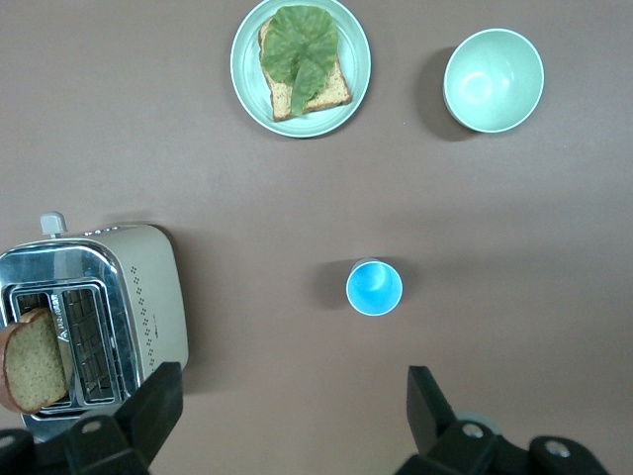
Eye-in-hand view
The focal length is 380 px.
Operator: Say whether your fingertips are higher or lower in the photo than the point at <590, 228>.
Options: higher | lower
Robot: lower
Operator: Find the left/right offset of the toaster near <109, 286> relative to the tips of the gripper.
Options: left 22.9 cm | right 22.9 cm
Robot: left 22.9 cm
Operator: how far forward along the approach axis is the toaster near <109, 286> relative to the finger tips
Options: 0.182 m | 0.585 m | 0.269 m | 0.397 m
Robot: 0.269 m
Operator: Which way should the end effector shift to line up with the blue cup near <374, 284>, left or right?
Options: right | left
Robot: right
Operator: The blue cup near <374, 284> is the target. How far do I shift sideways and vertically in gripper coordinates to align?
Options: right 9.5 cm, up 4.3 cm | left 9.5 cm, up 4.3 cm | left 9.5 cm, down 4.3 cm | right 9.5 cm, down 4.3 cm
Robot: right 9.5 cm, down 4.3 cm
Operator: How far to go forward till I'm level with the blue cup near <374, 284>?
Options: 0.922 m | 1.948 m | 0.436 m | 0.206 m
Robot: 0.436 m
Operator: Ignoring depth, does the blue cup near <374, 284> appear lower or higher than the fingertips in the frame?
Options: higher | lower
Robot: higher
